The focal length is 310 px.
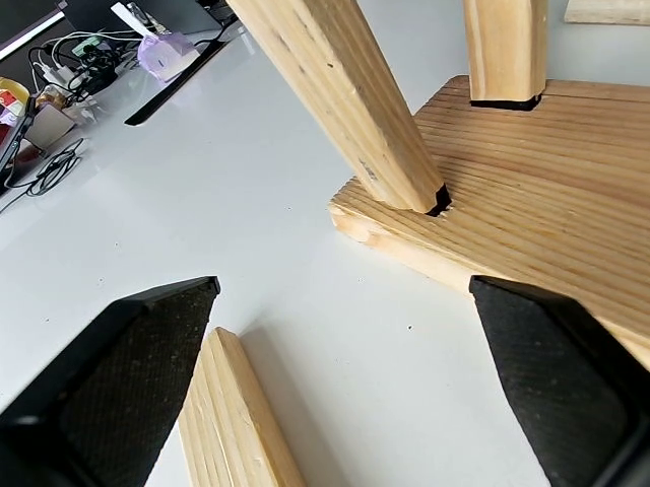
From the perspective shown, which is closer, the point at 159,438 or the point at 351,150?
the point at 159,438

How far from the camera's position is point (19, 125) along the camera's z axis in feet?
1.95

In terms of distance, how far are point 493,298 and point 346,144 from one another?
9.0cm

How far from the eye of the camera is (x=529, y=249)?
129 millimetres

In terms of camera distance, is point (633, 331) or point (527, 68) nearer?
point (633, 331)

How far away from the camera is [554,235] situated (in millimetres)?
129

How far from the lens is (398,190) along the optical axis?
5.79 inches

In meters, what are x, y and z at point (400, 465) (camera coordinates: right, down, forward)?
(0.026, 0.079, 0.121)

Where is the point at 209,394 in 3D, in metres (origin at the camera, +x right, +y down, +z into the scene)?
(-0.061, 0.064, 0.151)

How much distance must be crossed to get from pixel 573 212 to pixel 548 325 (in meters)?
0.10

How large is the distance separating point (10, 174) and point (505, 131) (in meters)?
0.88

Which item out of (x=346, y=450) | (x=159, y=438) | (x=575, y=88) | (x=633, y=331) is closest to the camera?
(x=159, y=438)

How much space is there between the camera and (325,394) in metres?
0.15

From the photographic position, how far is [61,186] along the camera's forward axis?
50.0 centimetres

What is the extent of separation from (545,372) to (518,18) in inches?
6.80

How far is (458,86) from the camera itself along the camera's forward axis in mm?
214

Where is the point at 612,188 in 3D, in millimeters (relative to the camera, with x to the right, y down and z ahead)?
(120, -33, 132)

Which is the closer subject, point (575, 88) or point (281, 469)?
point (281, 469)

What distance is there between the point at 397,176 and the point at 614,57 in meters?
0.21

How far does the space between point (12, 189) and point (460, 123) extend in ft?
2.76

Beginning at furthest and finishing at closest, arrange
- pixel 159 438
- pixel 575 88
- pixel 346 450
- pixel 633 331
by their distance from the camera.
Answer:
pixel 575 88
pixel 346 450
pixel 633 331
pixel 159 438

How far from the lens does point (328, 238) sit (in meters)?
0.21

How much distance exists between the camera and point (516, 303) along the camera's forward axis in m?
0.07
